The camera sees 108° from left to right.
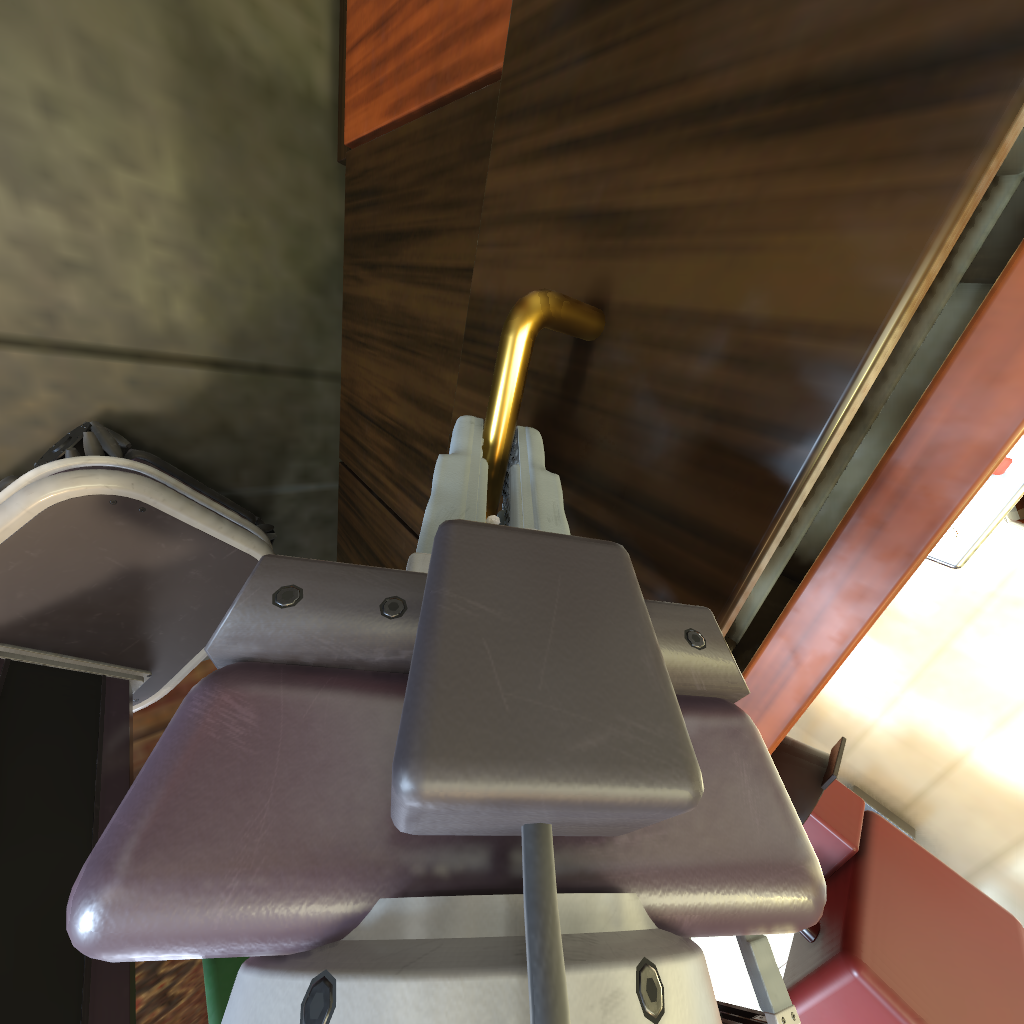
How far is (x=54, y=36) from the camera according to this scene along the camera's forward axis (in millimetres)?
513

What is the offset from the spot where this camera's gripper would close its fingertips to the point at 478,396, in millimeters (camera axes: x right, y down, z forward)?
(-11, -38, 50)

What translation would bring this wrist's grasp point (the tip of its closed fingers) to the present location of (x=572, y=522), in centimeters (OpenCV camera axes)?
(3.5, 3.1, 1.3)

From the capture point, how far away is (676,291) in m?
0.12

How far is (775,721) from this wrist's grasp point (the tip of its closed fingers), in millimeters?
283

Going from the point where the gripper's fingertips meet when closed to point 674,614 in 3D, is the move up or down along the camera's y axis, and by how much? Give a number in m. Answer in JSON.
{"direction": "down", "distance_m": 0.048}

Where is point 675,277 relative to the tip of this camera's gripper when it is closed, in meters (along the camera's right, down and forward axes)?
(0.062, -0.052, -0.033)

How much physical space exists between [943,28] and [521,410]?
0.14 meters

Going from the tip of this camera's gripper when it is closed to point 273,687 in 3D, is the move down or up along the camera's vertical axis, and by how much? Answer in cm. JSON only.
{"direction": "down", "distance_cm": 5.1}

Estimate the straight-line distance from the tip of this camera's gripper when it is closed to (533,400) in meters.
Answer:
0.04

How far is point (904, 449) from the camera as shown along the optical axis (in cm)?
20.1

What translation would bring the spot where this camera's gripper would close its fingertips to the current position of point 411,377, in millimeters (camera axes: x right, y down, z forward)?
(-158, -196, 454)

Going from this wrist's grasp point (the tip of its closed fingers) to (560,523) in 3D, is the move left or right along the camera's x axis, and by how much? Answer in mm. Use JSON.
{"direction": "right", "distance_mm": 22}

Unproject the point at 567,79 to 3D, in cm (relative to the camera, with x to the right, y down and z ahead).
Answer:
(2.1, -16.6, 14.2)

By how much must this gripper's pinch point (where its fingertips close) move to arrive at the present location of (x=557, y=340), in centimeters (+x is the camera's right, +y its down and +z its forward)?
(2.7, -4.9, 0.6)

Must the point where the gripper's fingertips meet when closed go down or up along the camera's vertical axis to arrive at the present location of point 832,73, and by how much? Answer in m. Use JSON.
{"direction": "up", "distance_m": 0.081}

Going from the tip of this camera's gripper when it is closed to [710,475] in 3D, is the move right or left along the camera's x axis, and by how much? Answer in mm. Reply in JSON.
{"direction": "right", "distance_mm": 73}

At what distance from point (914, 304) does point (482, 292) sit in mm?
165

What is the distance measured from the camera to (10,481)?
0.60 metres

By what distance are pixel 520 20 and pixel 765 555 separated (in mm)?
234
